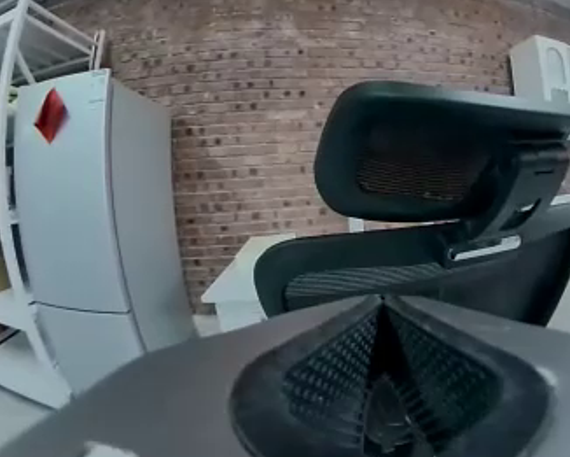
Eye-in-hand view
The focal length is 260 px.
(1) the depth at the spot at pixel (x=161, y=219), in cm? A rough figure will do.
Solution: Depth: 137 centimetres.
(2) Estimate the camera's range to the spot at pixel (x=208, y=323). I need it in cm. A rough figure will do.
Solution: Approximately 168 centimetres.
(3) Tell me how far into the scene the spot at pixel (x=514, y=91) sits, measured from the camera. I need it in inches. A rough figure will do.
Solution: 44 inches.
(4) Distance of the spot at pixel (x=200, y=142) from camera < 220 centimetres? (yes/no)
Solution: yes
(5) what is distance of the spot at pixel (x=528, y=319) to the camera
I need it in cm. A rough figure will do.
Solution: It's roughly 36 centimetres from the lens.
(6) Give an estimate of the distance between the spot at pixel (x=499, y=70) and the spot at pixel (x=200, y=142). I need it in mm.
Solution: That's roughly 1976 millimetres.
